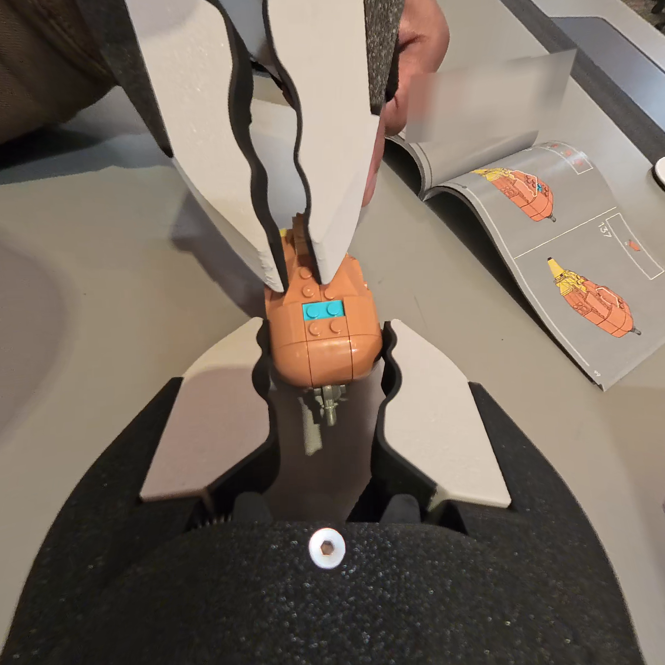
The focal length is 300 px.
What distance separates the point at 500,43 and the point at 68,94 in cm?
45.3

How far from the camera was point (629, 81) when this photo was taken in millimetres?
352

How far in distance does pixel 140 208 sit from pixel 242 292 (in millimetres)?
105

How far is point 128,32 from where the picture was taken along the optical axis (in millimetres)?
87

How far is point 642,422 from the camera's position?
17.8 cm

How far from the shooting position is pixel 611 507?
156 millimetres

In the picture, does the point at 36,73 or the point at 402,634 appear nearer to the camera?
the point at 402,634

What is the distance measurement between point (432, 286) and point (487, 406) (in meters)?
0.14

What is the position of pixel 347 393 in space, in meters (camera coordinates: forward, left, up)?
(0.171, -0.008, -0.035)

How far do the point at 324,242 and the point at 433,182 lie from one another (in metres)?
0.18

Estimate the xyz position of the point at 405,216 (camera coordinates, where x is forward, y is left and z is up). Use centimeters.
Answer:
(23.5, -5.7, 9.0)

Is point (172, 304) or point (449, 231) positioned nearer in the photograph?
point (172, 304)

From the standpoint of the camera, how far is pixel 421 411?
0.08m

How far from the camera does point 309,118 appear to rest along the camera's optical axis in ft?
0.30

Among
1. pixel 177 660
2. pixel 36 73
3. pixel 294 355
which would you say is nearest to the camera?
pixel 177 660

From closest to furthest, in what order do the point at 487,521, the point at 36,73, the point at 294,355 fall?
the point at 487,521 → the point at 294,355 → the point at 36,73

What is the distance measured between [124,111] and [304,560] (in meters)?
0.36

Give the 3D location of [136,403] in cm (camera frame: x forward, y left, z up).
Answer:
(15.9, 10.6, -3.8)

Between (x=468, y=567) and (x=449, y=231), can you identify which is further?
(x=449, y=231)

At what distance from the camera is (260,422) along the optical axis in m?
0.08

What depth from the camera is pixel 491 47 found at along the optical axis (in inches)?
14.25

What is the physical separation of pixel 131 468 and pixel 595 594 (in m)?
0.09

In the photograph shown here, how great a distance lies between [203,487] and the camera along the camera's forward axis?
0.06 metres
